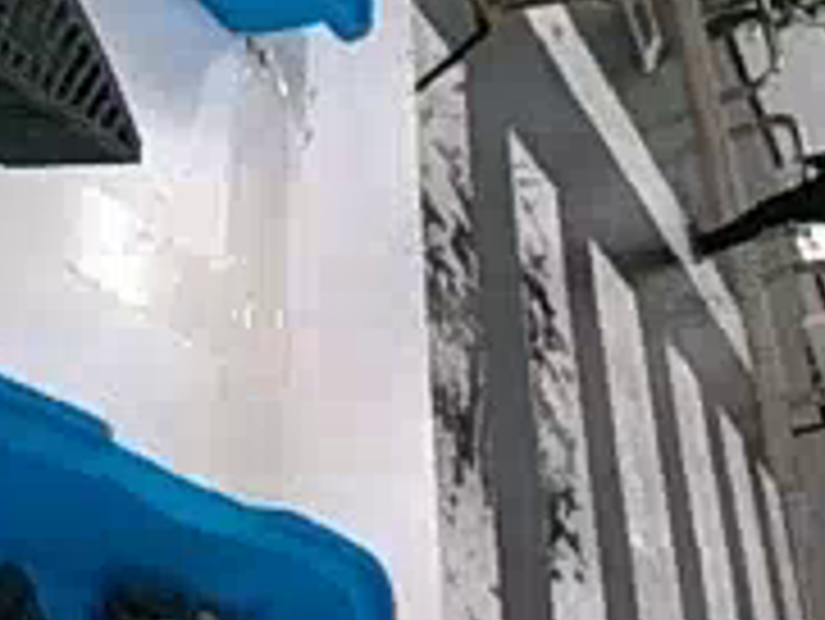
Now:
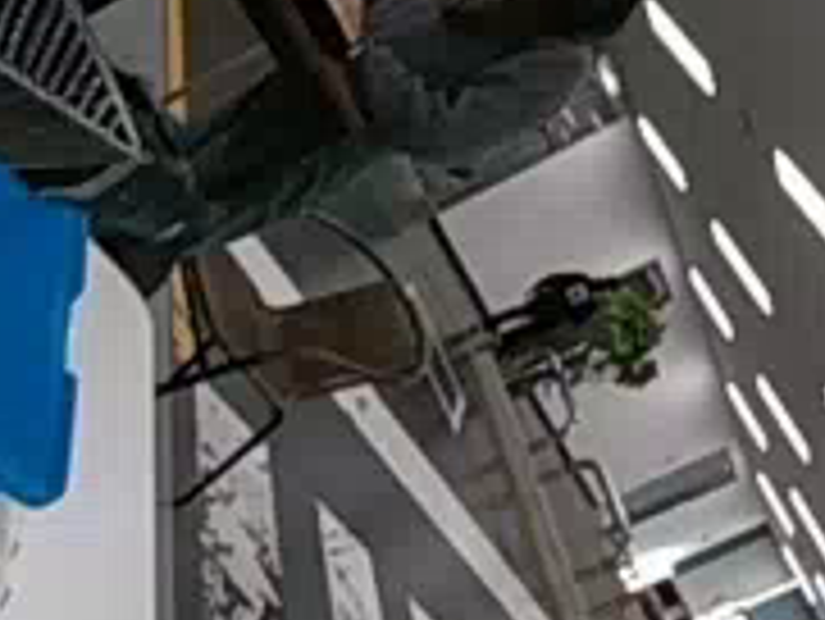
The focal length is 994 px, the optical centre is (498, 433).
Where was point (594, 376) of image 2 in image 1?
[805, 19]
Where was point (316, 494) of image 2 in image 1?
[508, 122]
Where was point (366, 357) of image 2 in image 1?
out of view
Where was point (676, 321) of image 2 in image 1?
out of view
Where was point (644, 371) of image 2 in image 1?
out of view
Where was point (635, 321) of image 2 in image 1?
out of view
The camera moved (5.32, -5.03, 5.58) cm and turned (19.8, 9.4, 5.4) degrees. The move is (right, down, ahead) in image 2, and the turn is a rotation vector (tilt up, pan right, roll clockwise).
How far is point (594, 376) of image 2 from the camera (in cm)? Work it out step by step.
Same point in image 1: (805, 19)
Lens distortion: small
Corrected for the turn = (805, 19) rotated by (-19.8, -9.4, -5.4) degrees = (595, 375)
Parallax in x = 595 − 594 = 1 px, too small to triangulate
Depth by eye ≈ 798.2 cm
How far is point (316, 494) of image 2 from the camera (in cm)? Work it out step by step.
Same point in image 1: (508, 122)
Lens distortion: small
Corrected for the turn = (508, 122) rotated by (-19.8, -9.4, -5.4) degrees = (333, 482)
Parallax in x = 333 − 316 = 17 px
Pixels from centre = 333 − 498 = -165 px
Depth = (focal length × move right − pixels from centre × move ahead) / parallax = (994 × 5.32 − (-165) × 5.58) / 17 = (5288.08 − (-920.7)) / 17 = 6208.78 / 17 = 365.2 cm
